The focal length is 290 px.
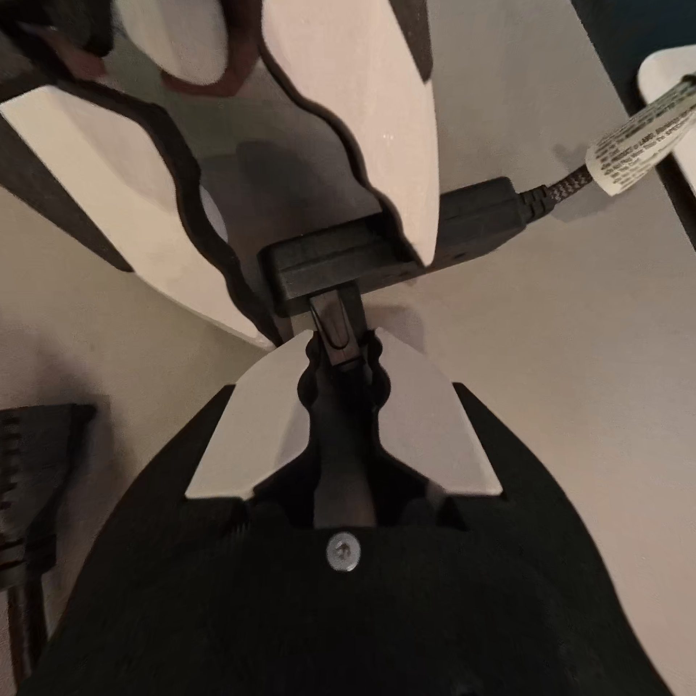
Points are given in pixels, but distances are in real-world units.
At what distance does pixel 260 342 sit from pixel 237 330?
1.1cm

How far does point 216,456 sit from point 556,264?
190 mm

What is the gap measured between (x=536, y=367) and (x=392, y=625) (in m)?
0.15

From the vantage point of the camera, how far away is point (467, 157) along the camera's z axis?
0.573 feet

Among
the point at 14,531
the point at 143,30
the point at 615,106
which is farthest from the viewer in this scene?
the point at 615,106

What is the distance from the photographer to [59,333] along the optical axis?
144 millimetres

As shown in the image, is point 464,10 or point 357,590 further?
point 464,10

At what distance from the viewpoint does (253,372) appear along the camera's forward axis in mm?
100

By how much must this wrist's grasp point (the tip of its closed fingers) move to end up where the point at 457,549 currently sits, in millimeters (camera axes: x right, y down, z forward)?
(20, 41, -95)

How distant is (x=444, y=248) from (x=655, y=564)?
0.575 ft

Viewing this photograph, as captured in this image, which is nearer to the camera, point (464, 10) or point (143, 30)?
point (143, 30)

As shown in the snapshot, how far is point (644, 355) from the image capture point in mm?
155

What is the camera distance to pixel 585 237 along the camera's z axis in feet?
0.55

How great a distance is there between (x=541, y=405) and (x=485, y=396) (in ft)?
0.09

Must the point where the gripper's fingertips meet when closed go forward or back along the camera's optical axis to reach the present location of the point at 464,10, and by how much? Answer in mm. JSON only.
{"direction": "forward", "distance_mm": 52}

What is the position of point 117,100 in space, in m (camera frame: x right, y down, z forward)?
(-0.052, -0.056, 0.067)

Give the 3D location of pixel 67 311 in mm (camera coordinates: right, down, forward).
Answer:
(-140, -18, 146)

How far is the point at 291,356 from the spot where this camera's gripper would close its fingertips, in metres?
0.04

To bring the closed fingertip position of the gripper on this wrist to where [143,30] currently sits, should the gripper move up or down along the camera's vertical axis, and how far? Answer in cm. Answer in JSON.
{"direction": "up", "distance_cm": 7.4}

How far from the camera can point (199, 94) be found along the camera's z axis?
0.353 ft

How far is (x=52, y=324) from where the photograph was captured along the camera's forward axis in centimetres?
14.4

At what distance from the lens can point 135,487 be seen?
0.06 m

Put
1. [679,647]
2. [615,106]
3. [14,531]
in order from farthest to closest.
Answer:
[615,106], [679,647], [14,531]

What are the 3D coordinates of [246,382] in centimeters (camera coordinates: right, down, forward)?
(-3.3, 1.1, 9.6)

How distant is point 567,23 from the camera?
19.9cm

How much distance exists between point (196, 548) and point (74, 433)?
0.392ft
